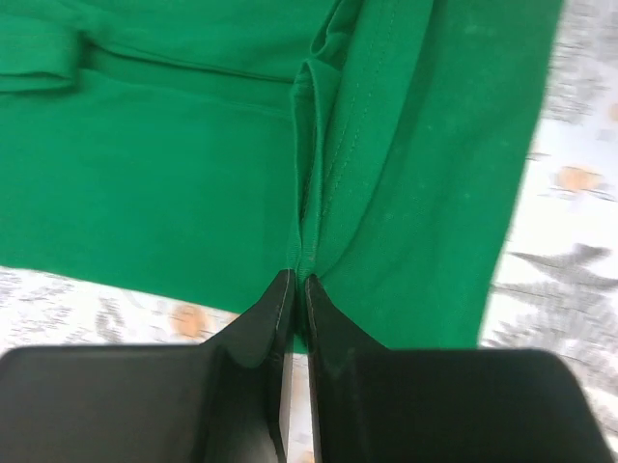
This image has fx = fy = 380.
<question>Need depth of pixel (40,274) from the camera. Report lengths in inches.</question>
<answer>Roughly 8.7 inches.</answer>
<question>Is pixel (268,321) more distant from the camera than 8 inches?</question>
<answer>no</answer>
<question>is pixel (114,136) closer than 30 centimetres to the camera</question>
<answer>yes</answer>
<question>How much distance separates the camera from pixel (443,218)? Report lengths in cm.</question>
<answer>Its depth is about 19.4 centimetres.</answer>
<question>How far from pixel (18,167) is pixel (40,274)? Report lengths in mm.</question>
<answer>roughly 63 millimetres</answer>
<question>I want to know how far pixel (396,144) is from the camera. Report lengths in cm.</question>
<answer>19.0 centimetres or so.</answer>
